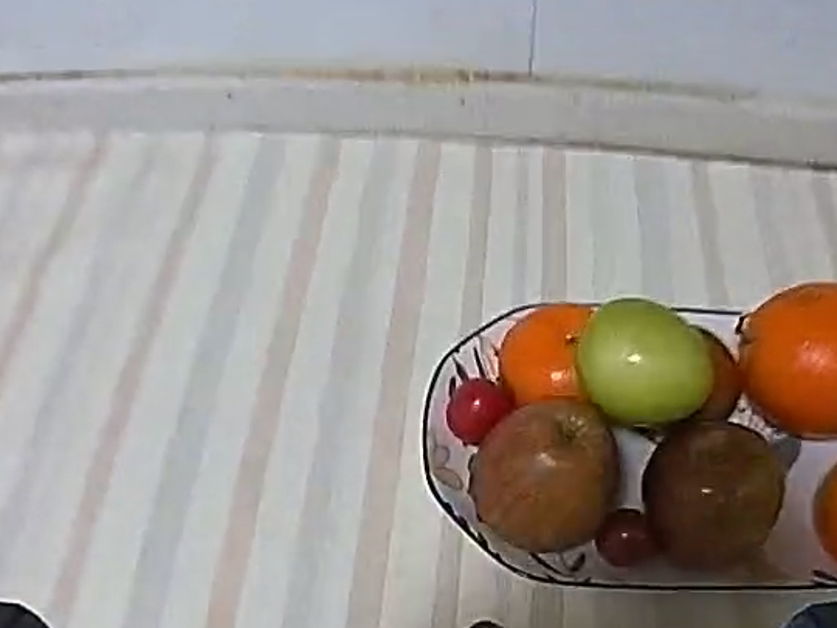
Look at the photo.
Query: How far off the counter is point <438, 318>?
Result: 0mm
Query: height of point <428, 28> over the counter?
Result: 77mm
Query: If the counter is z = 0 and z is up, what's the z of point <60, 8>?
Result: 96mm
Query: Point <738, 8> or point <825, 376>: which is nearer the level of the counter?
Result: point <825, 376>
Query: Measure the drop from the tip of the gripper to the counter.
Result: 277mm
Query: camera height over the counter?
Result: 401mm
